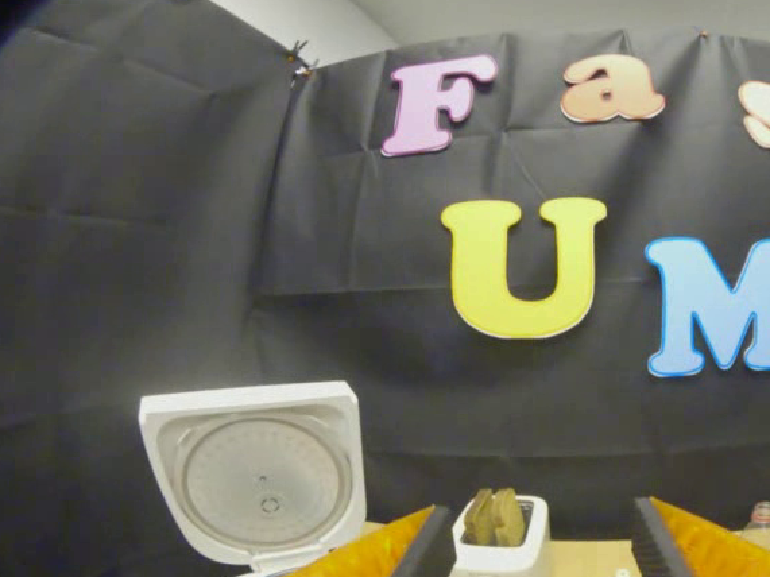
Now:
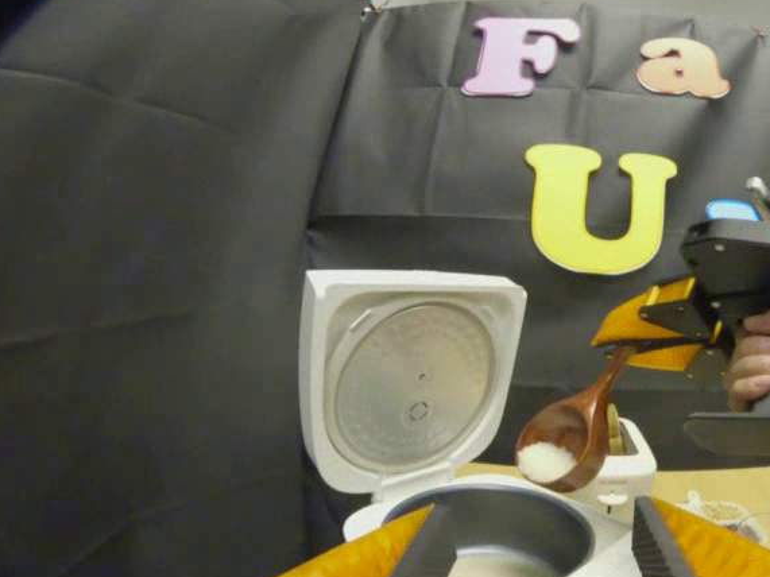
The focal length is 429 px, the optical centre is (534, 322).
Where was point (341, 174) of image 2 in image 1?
[276, 252]
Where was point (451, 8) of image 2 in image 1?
[373, 61]
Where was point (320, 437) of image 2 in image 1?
[185, 525]
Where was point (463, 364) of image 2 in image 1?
[304, 466]
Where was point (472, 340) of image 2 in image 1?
[306, 445]
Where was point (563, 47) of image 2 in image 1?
[479, 88]
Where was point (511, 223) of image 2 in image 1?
[433, 292]
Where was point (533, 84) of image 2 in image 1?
[450, 134]
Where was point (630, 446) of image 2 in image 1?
[518, 535]
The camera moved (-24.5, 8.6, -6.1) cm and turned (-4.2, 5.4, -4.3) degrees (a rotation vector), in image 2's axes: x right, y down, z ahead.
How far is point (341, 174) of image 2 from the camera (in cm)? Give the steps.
Same point in image 1: (276, 252)
Lens distortion: too large to triangulate
Estimated depth ~ 92.1 cm
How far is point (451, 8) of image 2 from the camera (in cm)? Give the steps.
Same point in image 1: (373, 61)
Lens distortion: too large to triangulate
Estimated depth ~ 92.0 cm
